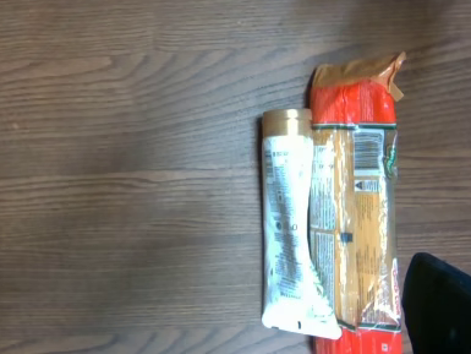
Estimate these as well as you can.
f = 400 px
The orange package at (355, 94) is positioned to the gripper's right.
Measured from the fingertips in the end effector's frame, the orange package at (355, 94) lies 0.156 m right, 0.057 m down and 0.278 m forward.
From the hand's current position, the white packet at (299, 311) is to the right.
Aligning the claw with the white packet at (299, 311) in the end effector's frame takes 0.102 m right and 0.231 m down.
